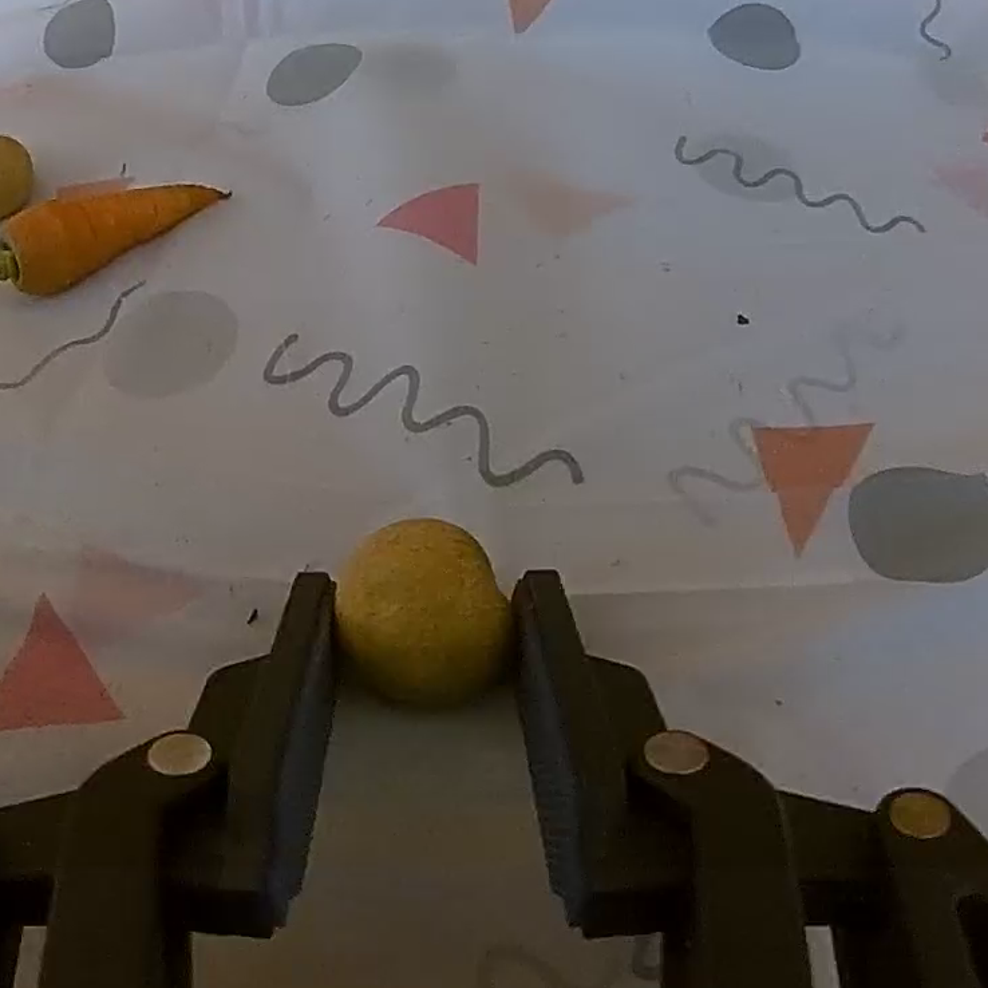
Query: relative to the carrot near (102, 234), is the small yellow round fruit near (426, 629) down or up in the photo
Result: down
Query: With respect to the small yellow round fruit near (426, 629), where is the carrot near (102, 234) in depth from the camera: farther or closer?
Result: farther
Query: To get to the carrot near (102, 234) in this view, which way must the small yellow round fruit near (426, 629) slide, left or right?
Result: left
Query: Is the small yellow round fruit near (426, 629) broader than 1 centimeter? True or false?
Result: true
